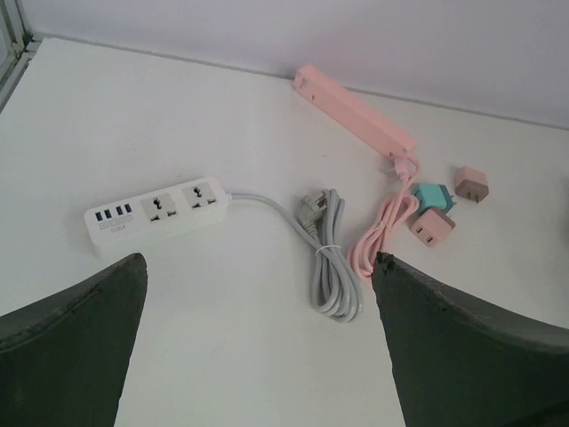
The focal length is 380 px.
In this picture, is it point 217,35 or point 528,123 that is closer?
point 217,35

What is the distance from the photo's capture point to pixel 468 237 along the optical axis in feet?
1.843

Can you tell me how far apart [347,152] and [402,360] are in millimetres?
503

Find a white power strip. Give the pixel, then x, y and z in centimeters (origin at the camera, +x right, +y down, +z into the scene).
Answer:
(160,212), at (-13.9, -0.2, 41.9)

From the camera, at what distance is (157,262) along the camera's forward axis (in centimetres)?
41.5

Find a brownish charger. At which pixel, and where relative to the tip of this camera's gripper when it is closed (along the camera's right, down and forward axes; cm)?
(471, 184), offset (29.3, -6.2, 44.5)

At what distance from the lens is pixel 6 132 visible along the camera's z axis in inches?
18.15

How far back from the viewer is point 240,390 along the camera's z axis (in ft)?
1.192

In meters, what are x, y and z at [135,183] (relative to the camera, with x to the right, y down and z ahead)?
(-0.186, -0.037, 0.467)

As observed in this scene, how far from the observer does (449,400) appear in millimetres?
91

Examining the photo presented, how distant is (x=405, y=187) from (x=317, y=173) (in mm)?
124

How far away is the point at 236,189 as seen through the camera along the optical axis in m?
0.503

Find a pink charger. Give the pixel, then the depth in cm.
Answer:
(432, 226), 52.2 cm

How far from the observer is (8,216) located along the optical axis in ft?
1.312

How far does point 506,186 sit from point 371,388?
1.449ft

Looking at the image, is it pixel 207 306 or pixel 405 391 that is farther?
pixel 207 306

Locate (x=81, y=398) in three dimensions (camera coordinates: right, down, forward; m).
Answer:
(-0.051, 0.046, 0.093)

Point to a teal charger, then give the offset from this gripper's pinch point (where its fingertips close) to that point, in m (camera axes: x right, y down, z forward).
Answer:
(434,196), offset (0.222, -0.043, 0.405)

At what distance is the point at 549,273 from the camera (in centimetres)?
56.1

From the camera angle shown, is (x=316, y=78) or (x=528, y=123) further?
(x=528, y=123)

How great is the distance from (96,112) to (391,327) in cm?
52.2
